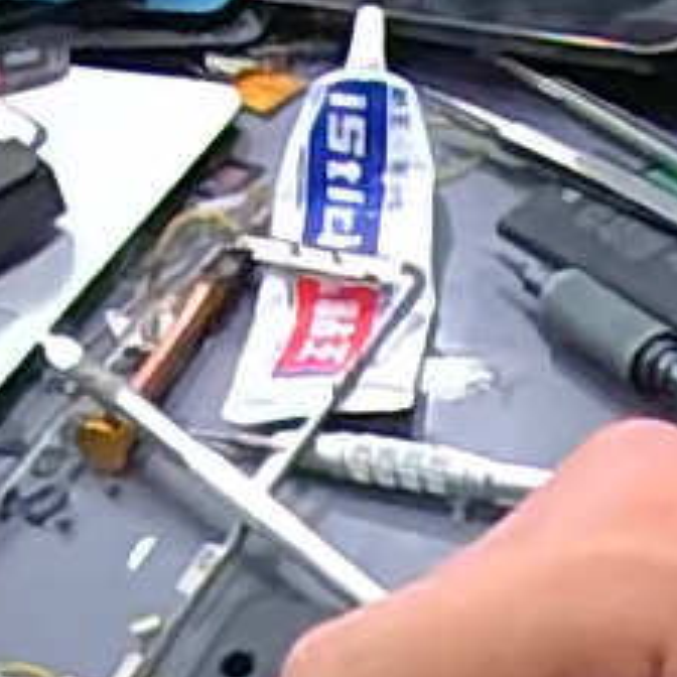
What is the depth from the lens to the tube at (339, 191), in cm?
43.8
